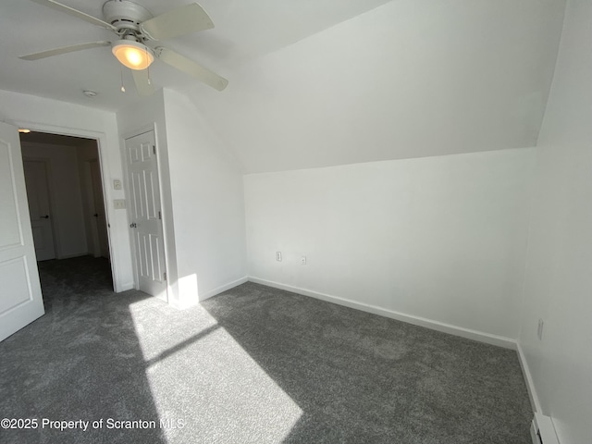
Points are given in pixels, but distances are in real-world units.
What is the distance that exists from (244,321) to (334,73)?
2.43m

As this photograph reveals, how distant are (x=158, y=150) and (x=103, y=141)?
43.0 inches

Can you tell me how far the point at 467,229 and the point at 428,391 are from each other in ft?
4.31

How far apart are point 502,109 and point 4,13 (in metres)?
3.23

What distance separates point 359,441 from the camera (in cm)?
133

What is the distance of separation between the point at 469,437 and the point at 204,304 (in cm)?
262

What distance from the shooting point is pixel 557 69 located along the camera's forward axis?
146 cm

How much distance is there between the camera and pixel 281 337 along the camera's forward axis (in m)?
2.33

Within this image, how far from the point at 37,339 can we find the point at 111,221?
1.49m

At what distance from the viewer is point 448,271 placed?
2.29 m

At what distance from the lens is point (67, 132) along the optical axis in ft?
9.89

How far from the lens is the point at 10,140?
2543 millimetres

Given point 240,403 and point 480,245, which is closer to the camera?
point 240,403

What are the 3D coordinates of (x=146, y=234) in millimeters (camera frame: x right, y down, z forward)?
(-1894, 158, 3199)

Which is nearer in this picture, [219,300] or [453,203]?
[453,203]

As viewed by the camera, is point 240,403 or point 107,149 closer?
point 240,403

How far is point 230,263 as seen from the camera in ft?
11.6

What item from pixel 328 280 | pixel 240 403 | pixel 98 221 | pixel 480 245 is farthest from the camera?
pixel 98 221

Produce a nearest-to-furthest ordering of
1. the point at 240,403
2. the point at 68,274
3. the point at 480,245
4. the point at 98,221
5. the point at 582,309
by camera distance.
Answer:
the point at 582,309
the point at 240,403
the point at 480,245
the point at 68,274
the point at 98,221

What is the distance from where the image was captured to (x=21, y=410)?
1.57 m

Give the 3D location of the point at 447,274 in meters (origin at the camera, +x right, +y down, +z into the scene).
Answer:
(1.38, 0.48, 2.30)

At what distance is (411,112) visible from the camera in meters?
2.03

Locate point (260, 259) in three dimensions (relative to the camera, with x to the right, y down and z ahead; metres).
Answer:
(-0.52, 0.55, 3.68)
